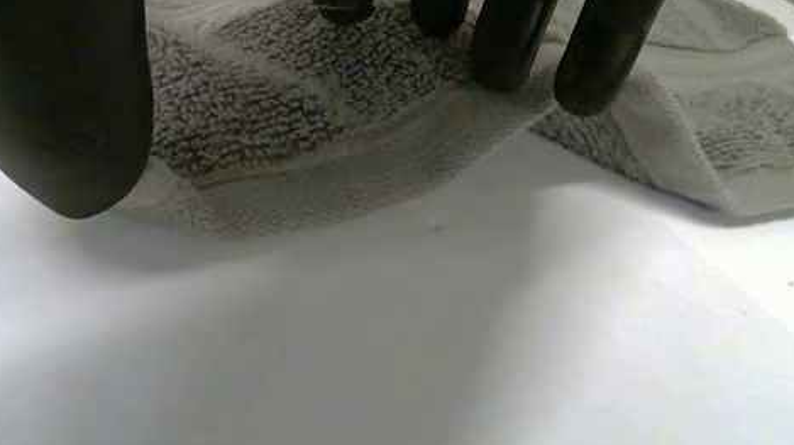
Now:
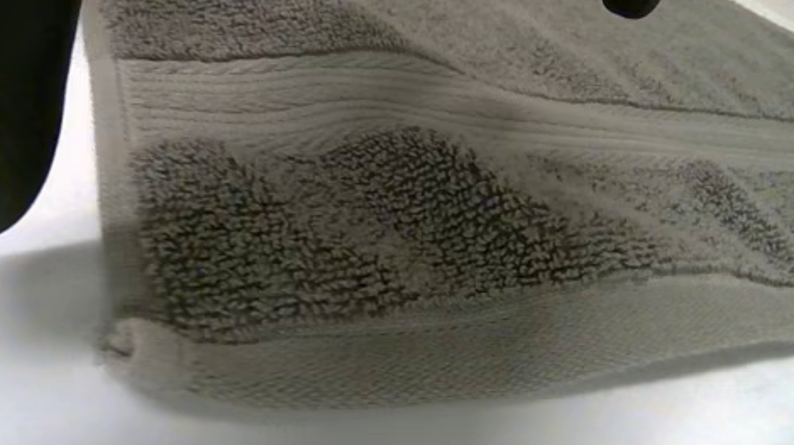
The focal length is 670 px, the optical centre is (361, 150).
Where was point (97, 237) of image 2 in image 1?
moved
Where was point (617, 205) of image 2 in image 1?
moved
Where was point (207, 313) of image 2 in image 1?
moved
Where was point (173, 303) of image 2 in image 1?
moved
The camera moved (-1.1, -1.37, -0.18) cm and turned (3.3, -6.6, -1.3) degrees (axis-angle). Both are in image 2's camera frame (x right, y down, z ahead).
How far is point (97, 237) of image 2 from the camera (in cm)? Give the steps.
Same point in image 1: it moved, so can't triangulate
Estimated depth ≈ 13.0 cm
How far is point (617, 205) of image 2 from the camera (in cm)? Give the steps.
Same point in image 1: it moved, so can't triangulate
Estimated depth ≈ 18.9 cm
